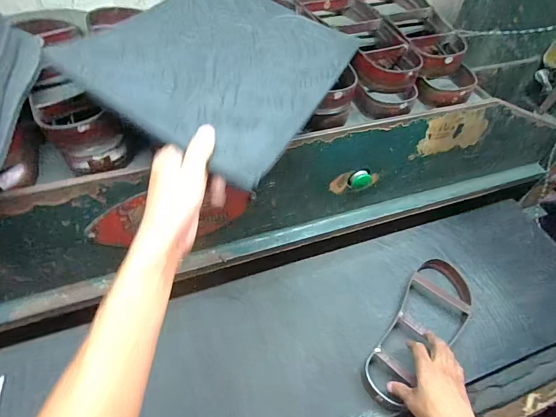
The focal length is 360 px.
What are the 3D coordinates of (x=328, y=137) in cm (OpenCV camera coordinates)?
(7.5, -10.5, 52.6)

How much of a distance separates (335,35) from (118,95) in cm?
33.8

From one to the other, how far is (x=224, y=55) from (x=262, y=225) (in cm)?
28.0

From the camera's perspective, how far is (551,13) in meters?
0.720

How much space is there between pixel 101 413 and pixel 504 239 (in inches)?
33.05

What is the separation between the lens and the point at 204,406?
0.553 meters

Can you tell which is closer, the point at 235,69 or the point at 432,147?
the point at 235,69

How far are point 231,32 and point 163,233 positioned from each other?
32.4 cm

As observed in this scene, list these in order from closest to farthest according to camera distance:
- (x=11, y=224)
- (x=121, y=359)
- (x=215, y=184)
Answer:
(x=121, y=359), (x=215, y=184), (x=11, y=224)

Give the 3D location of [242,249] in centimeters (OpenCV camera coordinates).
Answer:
(-6.3, 7.3, 63.7)

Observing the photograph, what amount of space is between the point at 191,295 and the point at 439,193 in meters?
0.548

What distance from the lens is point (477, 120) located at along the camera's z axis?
2.007 feet

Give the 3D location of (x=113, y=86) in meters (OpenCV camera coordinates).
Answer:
(-0.176, -0.131, 0.385)

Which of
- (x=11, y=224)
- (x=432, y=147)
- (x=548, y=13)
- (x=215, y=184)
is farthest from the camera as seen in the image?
(x=548, y=13)

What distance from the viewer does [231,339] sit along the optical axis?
622 millimetres

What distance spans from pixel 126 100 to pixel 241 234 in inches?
11.73

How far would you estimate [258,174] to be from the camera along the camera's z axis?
0.360 m

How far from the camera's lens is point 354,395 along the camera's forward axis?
57.7 centimetres

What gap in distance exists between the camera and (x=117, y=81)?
39.2 centimetres

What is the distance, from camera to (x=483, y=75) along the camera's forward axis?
0.744 meters

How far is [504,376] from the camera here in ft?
2.064

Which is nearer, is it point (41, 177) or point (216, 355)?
point (41, 177)
